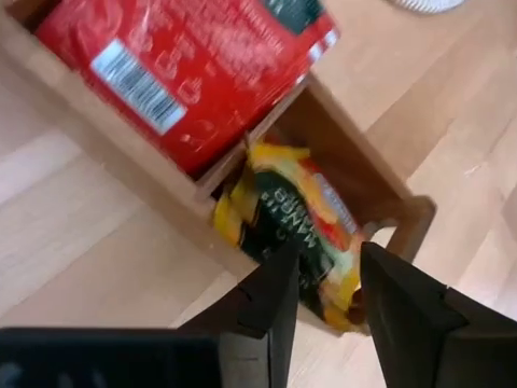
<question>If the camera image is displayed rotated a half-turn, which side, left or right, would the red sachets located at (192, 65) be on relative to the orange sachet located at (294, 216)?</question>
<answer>Right</answer>
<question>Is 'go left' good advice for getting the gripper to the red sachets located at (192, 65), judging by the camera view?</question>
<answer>Yes</answer>
